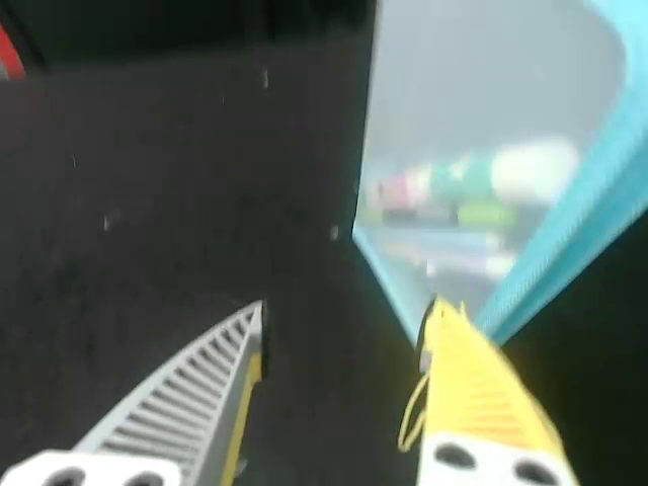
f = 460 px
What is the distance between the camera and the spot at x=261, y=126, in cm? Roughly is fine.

42 cm

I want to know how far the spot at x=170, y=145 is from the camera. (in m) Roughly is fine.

0.41 m

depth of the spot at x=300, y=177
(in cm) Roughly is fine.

38 cm

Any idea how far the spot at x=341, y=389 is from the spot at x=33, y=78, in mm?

466 mm

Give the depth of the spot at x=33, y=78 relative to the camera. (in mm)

495 mm

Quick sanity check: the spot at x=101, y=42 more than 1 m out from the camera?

no

